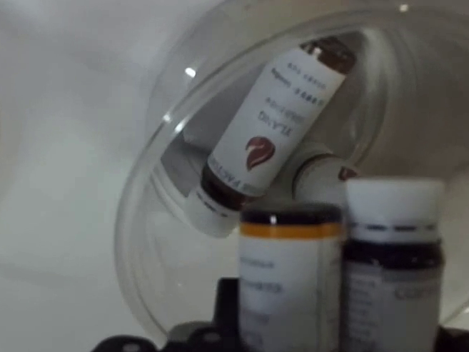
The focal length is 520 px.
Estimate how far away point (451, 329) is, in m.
0.13
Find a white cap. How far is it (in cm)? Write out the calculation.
Position in the image: (394, 203)
Endpoints: (348, 209), (439, 209)
Span in the image = 439 - 348 = 91 px
Actual span ≈ 2.1 cm
Distance = focal length × actual span / span in the image = 520 × 2.1 / 91 = 12.0 cm
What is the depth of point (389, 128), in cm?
20.6
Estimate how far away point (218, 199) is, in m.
0.19
